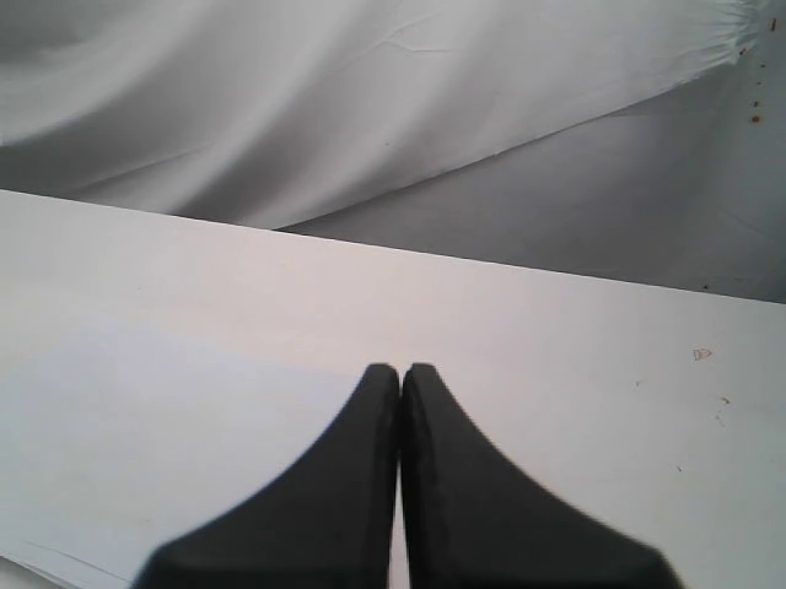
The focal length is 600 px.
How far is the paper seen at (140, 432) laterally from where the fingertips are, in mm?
left 188mm
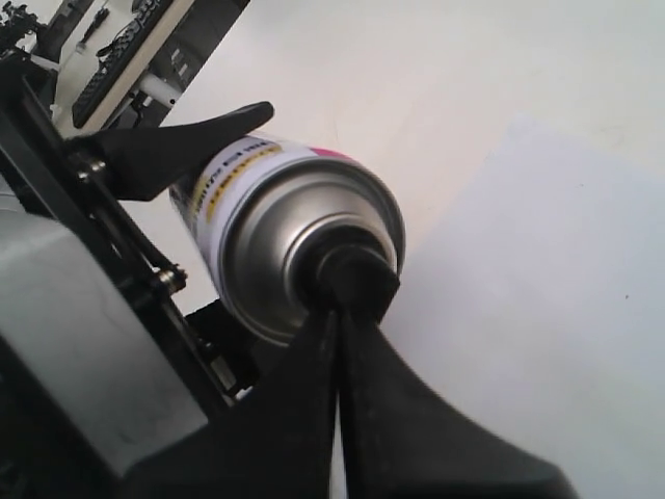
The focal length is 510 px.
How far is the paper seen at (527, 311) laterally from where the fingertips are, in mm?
right 102mm
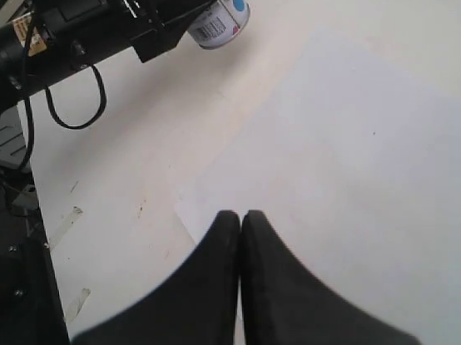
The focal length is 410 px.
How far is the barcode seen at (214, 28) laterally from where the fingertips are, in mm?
left 18mm
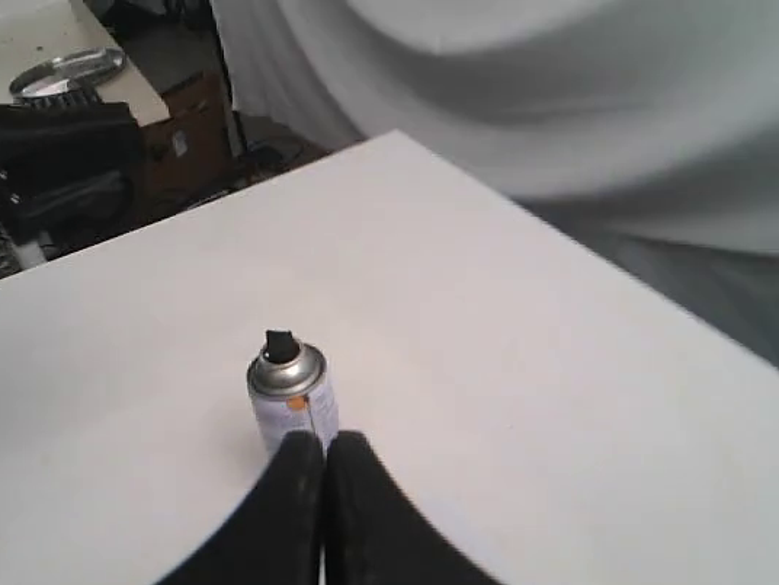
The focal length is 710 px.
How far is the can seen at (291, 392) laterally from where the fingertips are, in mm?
left 14mm
